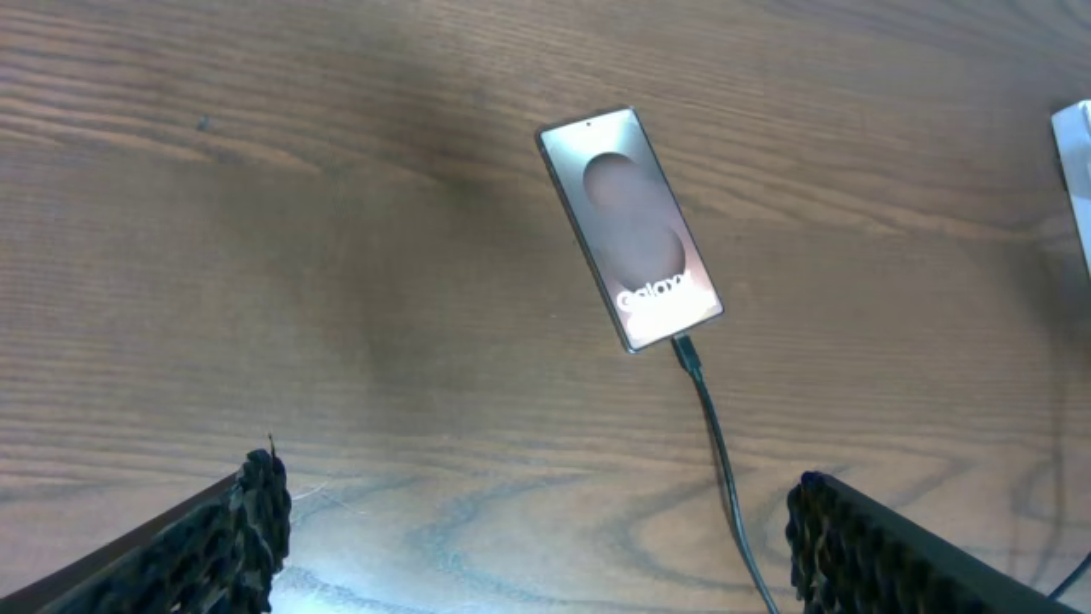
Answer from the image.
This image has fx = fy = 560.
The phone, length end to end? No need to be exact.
about 161mm
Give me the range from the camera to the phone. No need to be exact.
about 371mm
